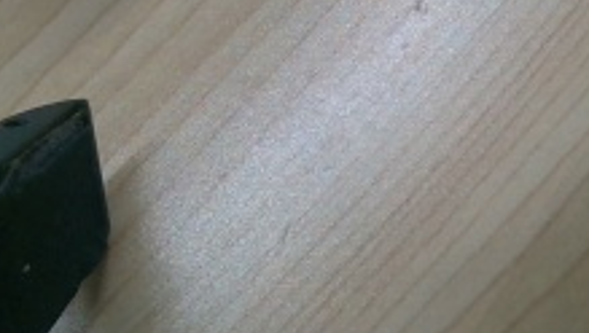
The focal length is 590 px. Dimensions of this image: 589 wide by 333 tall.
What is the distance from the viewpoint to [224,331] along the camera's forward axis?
96 mm

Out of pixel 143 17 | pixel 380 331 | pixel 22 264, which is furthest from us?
pixel 143 17

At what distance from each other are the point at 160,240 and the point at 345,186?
32mm

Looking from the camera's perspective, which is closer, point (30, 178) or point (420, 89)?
point (30, 178)

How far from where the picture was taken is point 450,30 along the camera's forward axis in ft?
0.360

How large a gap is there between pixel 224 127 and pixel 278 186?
0.59 inches

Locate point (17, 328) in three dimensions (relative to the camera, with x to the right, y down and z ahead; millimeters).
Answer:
(-32, 19, 73)

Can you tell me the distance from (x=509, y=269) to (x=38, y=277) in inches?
2.73

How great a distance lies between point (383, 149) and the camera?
0.103 m

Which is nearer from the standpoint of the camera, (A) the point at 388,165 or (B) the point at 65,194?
(B) the point at 65,194

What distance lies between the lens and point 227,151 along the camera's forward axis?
0.347 ft

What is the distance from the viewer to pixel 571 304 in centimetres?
9.2

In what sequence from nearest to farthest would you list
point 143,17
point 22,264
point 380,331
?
point 22,264
point 380,331
point 143,17

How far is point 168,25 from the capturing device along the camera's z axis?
115 millimetres

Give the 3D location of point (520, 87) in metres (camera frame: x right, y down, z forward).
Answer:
(0.042, -0.015, 0.105)

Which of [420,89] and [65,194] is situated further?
[420,89]

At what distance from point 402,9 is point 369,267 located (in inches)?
2.00

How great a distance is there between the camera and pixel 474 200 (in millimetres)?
99

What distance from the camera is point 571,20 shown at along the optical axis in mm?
108

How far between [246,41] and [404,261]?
0.051 m

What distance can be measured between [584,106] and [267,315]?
68 mm

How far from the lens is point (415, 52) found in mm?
109

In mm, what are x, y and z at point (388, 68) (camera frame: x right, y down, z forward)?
(18, -19, 108)
